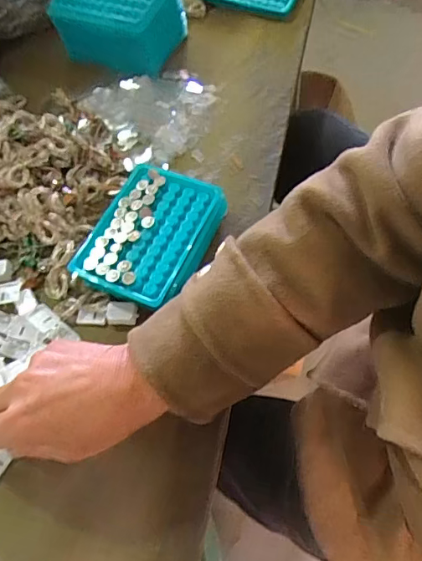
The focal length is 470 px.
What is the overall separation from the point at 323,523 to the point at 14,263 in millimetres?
400

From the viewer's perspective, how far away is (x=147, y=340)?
0.318 m

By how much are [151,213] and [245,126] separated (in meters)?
0.168

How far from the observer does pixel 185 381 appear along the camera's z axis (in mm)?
304

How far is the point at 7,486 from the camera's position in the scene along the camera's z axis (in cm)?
37.8

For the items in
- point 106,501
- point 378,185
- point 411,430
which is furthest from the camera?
point 106,501

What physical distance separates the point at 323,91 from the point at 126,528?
1060 mm

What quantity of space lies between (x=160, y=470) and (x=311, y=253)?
0.700 feet

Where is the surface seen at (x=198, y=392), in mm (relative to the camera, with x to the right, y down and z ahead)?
(-8, 73, 309)

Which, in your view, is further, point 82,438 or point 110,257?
point 110,257

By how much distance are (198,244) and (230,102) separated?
0.697 ft

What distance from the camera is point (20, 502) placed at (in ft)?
1.222

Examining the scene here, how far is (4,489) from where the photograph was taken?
1.235 feet

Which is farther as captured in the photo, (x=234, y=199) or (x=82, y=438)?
(x=234, y=199)

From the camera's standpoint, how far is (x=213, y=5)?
1.984 feet

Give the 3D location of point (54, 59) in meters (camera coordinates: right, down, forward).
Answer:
(-0.211, -0.299, 0.627)

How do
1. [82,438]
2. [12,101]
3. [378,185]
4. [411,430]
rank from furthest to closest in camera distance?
1. [12,101]
2. [82,438]
3. [378,185]
4. [411,430]

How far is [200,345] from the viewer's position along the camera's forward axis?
0.979ft

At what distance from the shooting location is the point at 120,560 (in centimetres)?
35.1

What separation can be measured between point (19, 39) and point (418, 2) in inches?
61.40

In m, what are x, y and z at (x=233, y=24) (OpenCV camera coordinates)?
(0.029, -0.333, 0.596)

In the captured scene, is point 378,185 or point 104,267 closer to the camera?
point 378,185

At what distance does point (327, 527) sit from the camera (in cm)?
47.3
